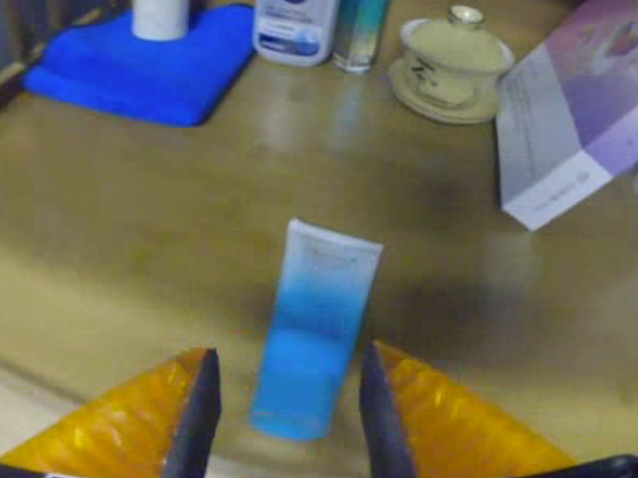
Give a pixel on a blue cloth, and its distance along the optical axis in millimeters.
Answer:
(144, 70), 308 millimeters

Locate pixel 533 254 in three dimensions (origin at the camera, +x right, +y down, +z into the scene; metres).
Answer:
(0.120, 0.014, 0.275)

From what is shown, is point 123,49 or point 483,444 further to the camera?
point 123,49

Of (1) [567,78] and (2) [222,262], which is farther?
(1) [567,78]

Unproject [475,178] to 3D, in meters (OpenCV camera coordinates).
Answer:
(0.098, -0.041, 0.315)

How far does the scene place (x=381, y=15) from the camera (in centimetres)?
34.6

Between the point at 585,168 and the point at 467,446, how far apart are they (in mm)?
202

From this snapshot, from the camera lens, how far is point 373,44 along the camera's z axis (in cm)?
36.7

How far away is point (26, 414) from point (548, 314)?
31.6 centimetres

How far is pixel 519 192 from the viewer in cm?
27.3

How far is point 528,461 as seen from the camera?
0.09 meters

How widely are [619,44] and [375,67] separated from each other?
20.1 centimetres

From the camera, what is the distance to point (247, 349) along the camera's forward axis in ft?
0.72

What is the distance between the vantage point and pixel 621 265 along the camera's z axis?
27.4cm

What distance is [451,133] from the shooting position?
34.4 cm

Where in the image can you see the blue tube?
(312,331)

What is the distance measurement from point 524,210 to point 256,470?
0.677 feet

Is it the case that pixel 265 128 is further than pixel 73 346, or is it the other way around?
pixel 265 128

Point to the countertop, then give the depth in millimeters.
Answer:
(99, 238), 246 millimeters

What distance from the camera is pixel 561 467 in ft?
0.28
